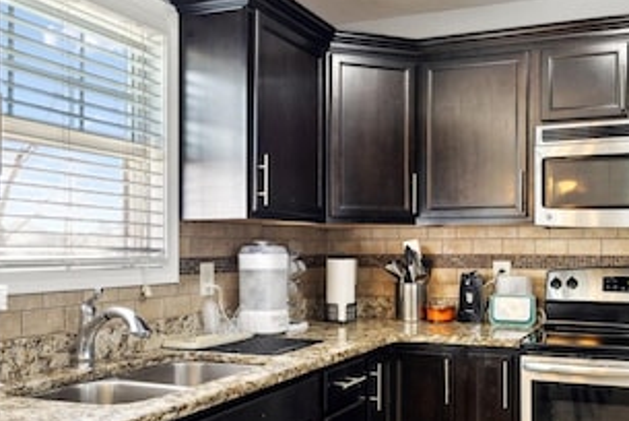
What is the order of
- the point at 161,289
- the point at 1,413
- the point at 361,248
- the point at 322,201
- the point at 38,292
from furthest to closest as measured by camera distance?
the point at 361,248, the point at 322,201, the point at 161,289, the point at 38,292, the point at 1,413

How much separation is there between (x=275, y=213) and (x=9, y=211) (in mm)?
1015

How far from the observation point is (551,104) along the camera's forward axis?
3.07 meters

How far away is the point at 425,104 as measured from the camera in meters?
3.35

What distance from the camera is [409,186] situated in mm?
3326

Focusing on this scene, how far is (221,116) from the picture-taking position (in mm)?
2709

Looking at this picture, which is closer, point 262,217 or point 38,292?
point 38,292

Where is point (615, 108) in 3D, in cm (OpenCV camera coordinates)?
(131, -44, 293)

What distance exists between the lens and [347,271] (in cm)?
342

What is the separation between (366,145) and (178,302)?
1.16m

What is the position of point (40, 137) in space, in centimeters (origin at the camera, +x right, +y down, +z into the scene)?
(-82, -22, 221)

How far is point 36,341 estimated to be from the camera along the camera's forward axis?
211 cm

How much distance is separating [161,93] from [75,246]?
71 cm

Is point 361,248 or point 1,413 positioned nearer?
point 1,413

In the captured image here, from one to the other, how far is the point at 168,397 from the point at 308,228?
1.93 metres

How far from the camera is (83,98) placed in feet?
7.78

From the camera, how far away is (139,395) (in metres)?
2.13

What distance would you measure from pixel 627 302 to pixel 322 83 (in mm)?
1690

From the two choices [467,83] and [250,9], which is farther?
[467,83]

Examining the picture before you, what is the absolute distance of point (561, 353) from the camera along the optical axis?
2.61m

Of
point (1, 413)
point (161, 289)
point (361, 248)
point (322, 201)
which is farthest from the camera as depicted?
point (361, 248)

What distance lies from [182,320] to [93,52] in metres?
1.02

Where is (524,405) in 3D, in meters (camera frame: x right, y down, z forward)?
(0.84, 0.78, 2.67)
